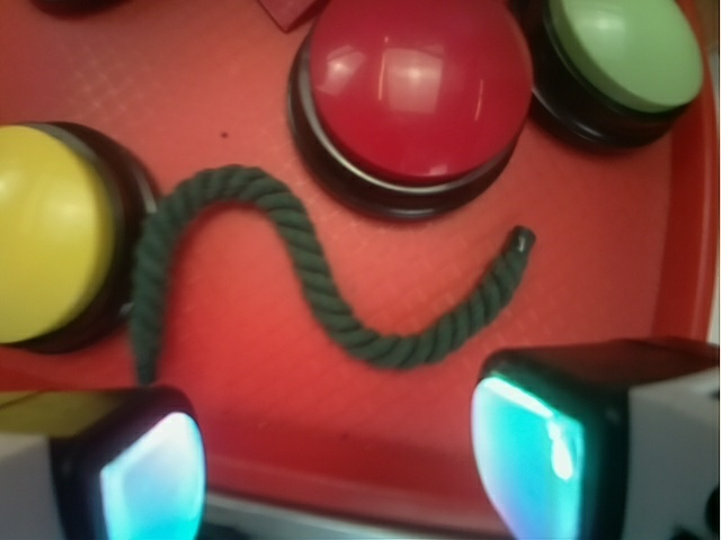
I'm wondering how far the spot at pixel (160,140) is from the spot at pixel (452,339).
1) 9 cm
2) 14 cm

2)

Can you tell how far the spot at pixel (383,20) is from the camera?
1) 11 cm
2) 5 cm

1)

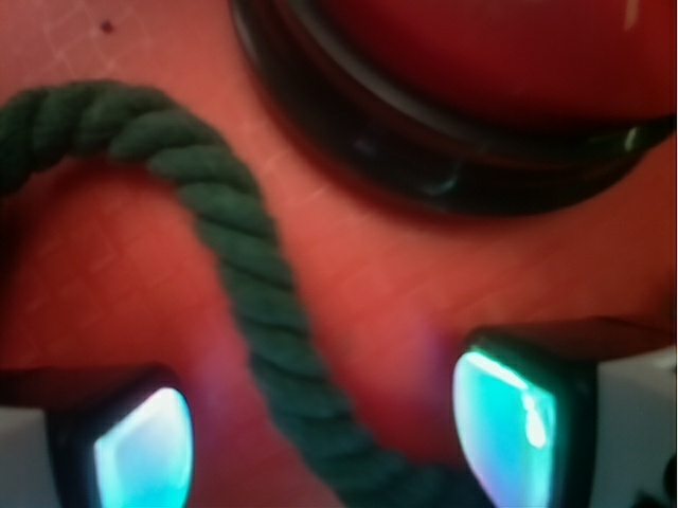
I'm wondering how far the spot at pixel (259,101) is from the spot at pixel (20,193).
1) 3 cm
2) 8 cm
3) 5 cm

3)

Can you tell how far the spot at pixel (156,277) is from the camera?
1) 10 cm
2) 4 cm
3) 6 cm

3)

